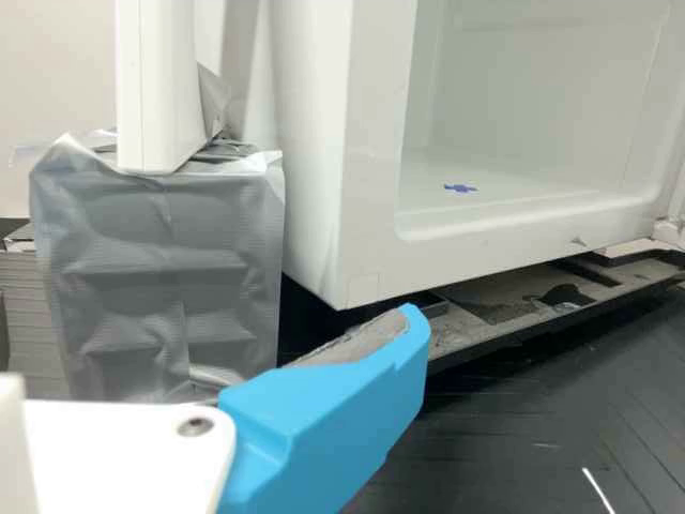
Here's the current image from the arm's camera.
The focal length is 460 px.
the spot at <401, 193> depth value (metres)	0.341
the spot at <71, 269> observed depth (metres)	0.190
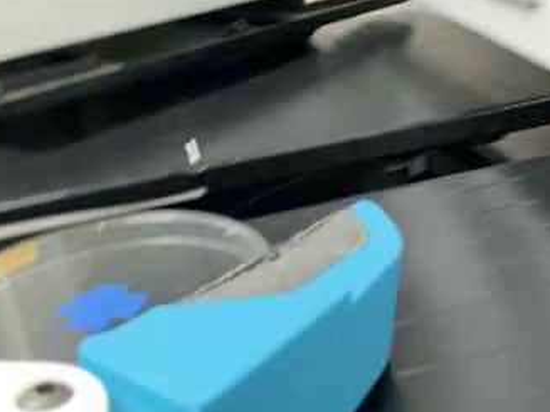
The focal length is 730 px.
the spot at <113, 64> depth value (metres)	0.418
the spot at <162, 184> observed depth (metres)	0.313
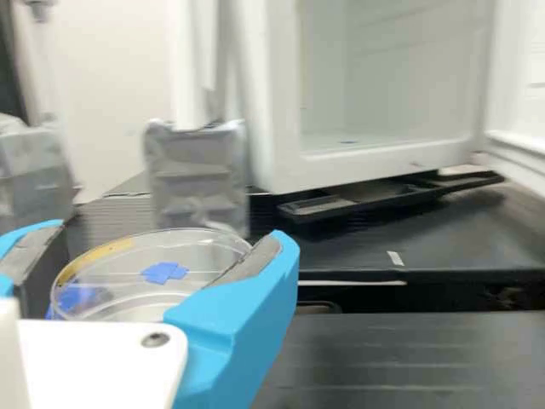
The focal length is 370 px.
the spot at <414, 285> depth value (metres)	0.303
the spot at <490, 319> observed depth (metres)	0.223
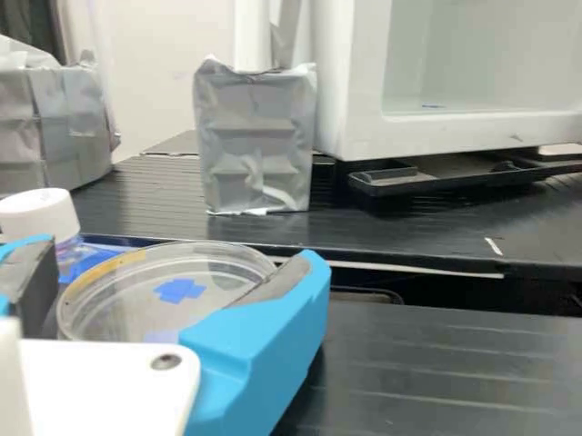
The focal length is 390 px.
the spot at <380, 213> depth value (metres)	0.343
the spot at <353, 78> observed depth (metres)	0.321
